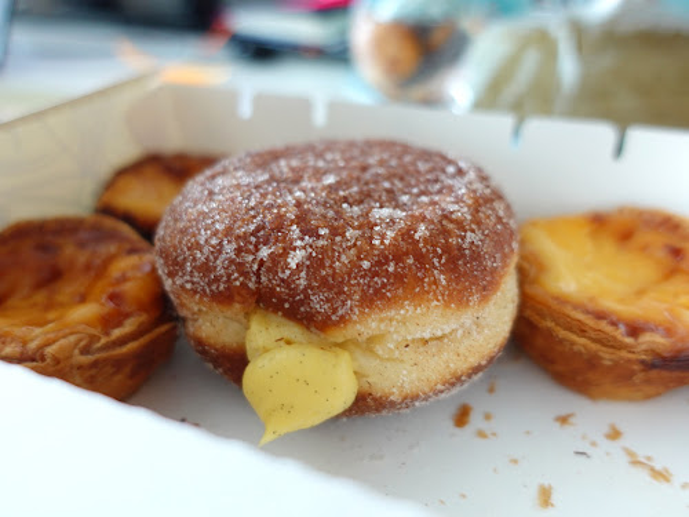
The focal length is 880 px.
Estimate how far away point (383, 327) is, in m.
0.223
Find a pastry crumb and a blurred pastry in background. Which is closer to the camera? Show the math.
Pastry crumb: pixel (648, 466), depth ≈ 23.9 cm
Blurred pastry in background: pixel (149, 188), depth ≈ 31.8 cm
Comparison: 23.9 < 31.8
Closer: pastry crumb
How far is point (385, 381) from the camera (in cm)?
23.1
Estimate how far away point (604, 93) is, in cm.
36.9
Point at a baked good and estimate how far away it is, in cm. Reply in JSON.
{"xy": [343, 270], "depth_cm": 22.2}
